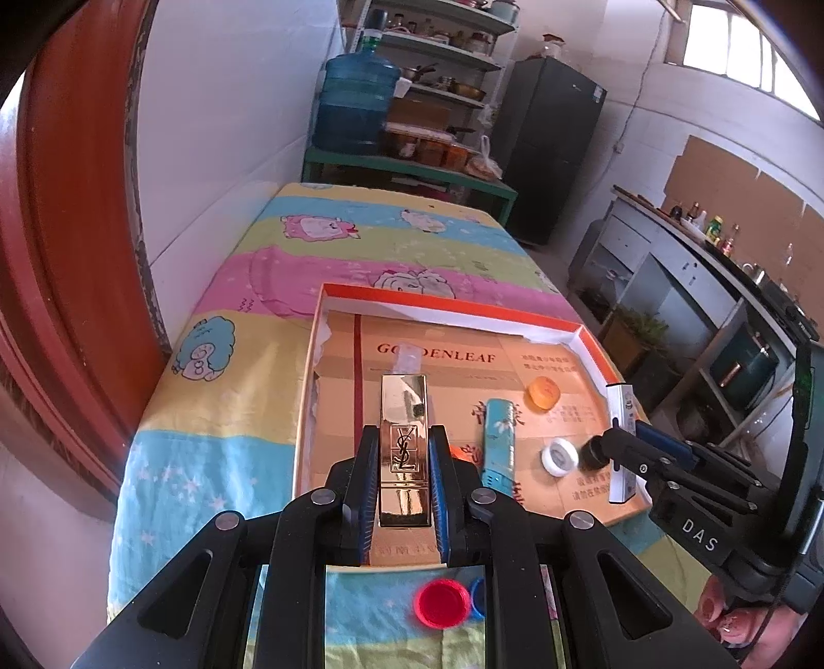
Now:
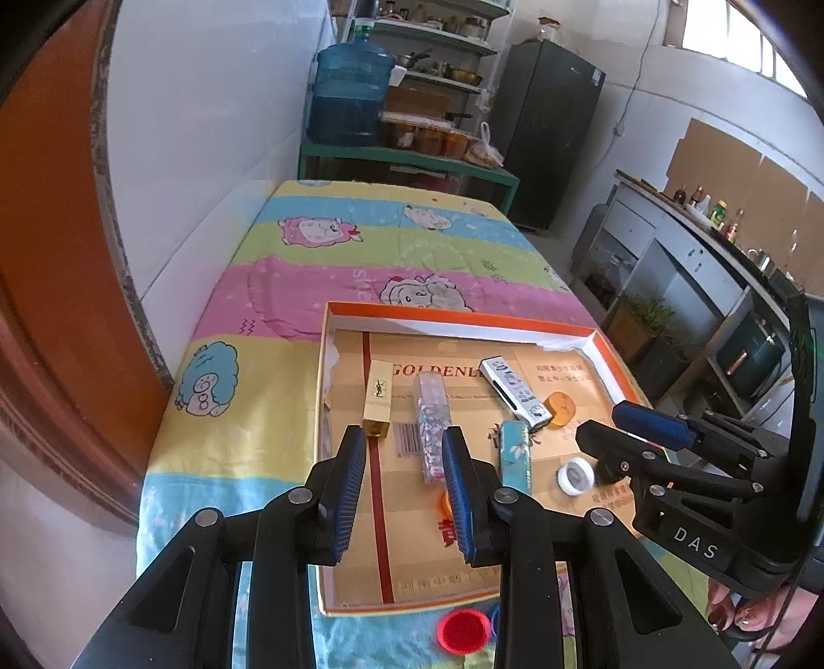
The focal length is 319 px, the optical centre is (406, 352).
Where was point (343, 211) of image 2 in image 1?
[342, 211]
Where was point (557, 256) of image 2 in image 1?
[554, 270]
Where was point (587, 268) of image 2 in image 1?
[582, 283]
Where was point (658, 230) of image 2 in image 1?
[653, 245]
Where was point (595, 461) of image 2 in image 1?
[581, 445]
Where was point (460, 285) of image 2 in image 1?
[451, 280]
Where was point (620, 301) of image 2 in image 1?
[615, 315]
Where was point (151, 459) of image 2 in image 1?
[143, 418]
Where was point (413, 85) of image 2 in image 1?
[417, 97]
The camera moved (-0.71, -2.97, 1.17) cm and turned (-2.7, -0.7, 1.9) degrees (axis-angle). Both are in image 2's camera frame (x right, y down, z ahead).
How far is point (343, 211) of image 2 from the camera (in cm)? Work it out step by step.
Same point in image 1: (342, 211)
Lens distortion: too large to triangulate
Depth by eye ≈ 48.5 cm
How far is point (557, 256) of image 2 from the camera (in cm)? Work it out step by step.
Same point in image 1: (554, 270)
Lens distortion: too large to triangulate
Depth by eye ≈ 198.7 cm
